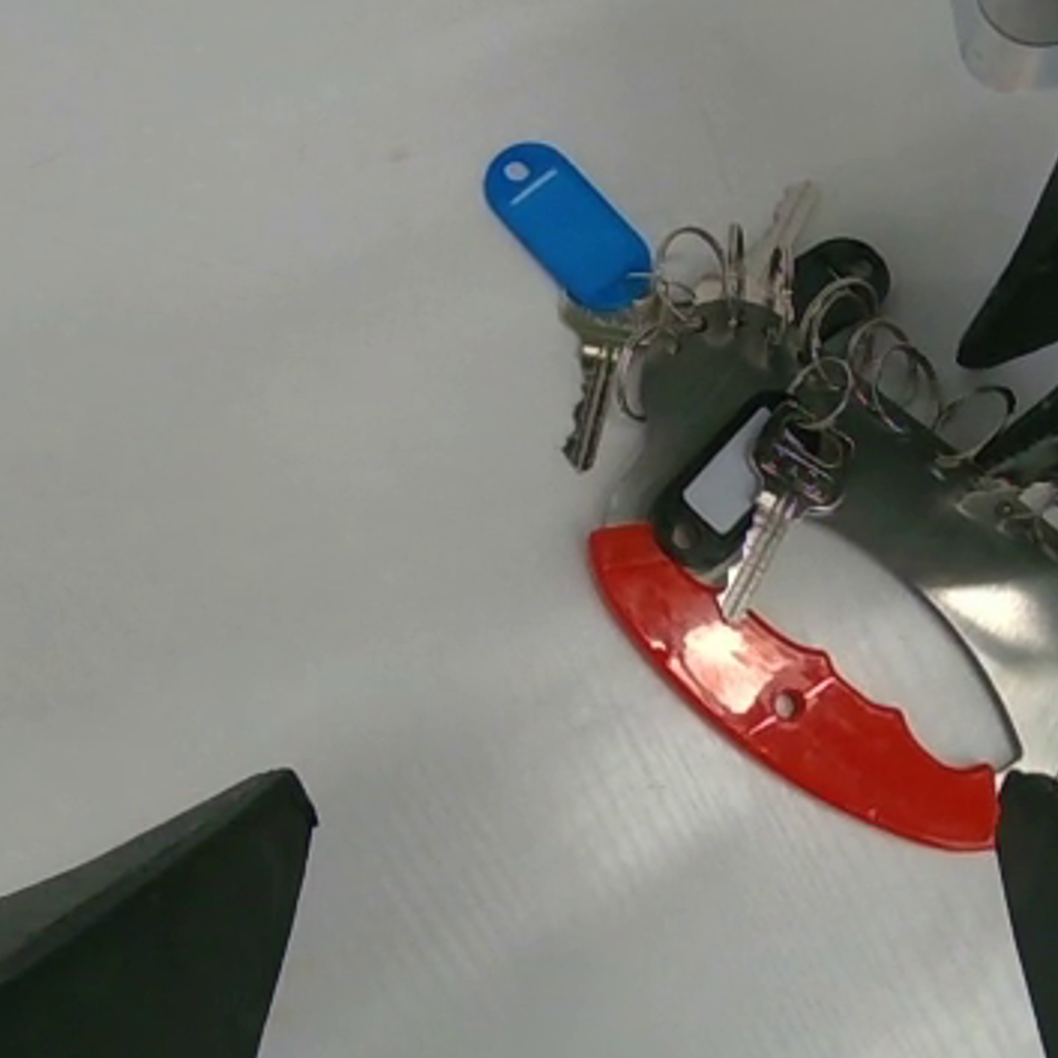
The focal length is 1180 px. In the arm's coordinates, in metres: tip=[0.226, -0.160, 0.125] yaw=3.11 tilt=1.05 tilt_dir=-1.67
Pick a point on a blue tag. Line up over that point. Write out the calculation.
Blue tag: pixel (582, 241)
Going straight down, the gripper lands at: (561, 835)
Offset right in the picture ≈ 0.003 m
Offset up in the picture ≈ 0.139 m
Picture right, in the arm's axes = (cos(yaw), sin(yaw)) = (cos(3.11), sin(3.11)) = (-1.000, 0.032)
Picture up, in the arm's axes = (-sin(yaw), cos(yaw)) = (-0.032, -1.000)
Move = offset right × picture right + offset up × picture up = 0.003 × (-1.000, 0.032) + 0.139 × (-0.032, -1.000) = (-0.007, -0.139) m
Goal = tip + move = (0.226, -0.160) + (-0.007, -0.139) = (0.219, -0.299) m
Distance to move = √((-0.007)² + (-0.139)²) = 0.139 m
Lined up to begin with (within 0.02 m)? 0.139 ≥ 0.02, so no
